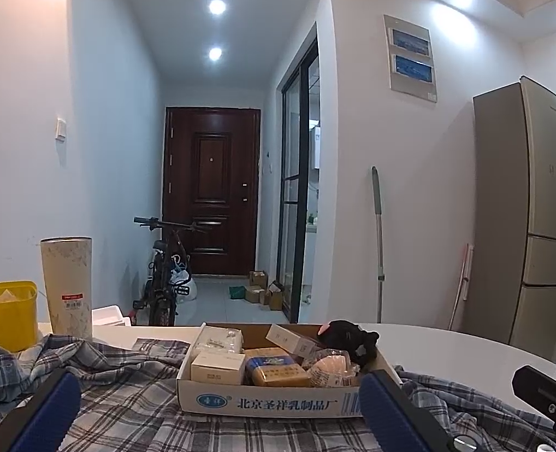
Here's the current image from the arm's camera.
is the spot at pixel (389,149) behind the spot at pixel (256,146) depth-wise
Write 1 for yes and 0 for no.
0

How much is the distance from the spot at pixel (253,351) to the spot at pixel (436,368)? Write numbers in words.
Thirty-one centimetres

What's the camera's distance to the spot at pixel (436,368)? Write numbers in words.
Forty-six centimetres

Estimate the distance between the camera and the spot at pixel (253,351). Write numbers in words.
Thirty-eight centimetres

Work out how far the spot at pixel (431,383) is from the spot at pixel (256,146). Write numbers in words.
Four hundred fifteen centimetres

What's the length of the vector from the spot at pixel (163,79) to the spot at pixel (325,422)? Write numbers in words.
Four hundred seventeen centimetres

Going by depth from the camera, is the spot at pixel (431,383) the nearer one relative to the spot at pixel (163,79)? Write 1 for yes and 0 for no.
1

